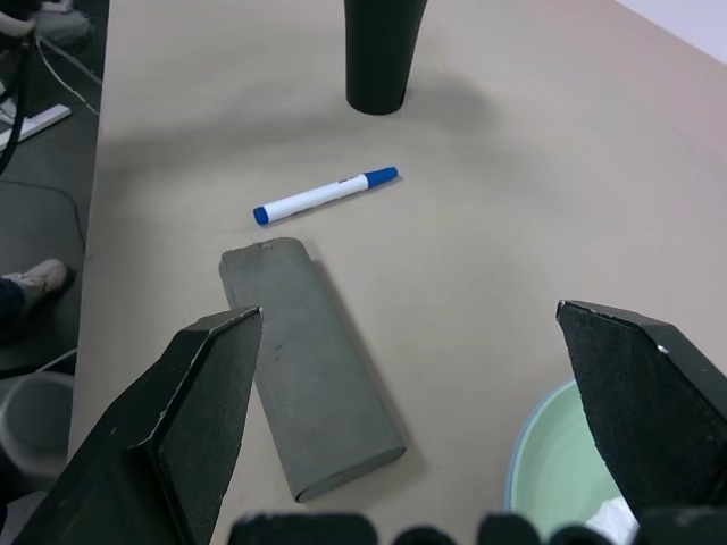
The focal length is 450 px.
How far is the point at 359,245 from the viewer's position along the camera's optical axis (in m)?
0.338

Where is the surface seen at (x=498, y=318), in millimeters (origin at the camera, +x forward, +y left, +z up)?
(304, -95, -31)

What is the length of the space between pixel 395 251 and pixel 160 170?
0.215 meters

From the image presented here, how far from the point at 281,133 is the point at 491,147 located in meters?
0.202

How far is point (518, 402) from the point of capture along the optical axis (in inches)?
10.43

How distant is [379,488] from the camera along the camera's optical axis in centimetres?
22.8

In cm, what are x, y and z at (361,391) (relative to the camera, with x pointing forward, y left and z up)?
(24.2, -0.2, -6.4)

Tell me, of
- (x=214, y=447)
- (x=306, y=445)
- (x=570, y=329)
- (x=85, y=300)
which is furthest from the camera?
(x=85, y=300)

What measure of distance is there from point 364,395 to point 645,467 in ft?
0.580

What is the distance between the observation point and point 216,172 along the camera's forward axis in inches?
15.15

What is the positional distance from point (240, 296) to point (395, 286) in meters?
0.106

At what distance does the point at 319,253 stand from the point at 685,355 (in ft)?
0.906

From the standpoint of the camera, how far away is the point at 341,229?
348 millimetres

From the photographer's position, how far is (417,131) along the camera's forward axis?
437 mm

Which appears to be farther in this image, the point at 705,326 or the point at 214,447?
the point at 705,326

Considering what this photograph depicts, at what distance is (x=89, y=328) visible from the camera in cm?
28.2

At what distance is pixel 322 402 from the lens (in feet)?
0.778

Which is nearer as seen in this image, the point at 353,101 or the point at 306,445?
the point at 306,445

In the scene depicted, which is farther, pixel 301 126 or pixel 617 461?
pixel 301 126

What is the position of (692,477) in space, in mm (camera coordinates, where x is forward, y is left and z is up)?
(63, -48, -29)

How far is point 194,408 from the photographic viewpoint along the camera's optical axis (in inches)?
2.65

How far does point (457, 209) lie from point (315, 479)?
0.241 metres

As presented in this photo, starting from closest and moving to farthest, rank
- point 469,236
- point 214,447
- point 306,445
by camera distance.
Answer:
point 214,447
point 306,445
point 469,236
